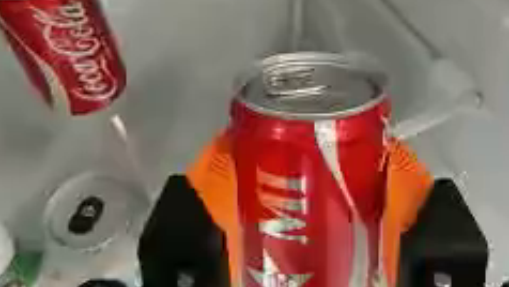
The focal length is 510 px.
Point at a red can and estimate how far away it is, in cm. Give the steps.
Location: (309, 110)
Opposite edges: (238, 200), (383, 200)
Apparent size = 383 - 238 = 145 px
True size ≈ 3.9 cm
Distance = focal length * true size / apparent size = 510 * 3.9 / 145 = 13.7 cm
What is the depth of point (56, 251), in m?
0.305
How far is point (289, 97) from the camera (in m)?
0.141
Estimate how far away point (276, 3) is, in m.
0.545
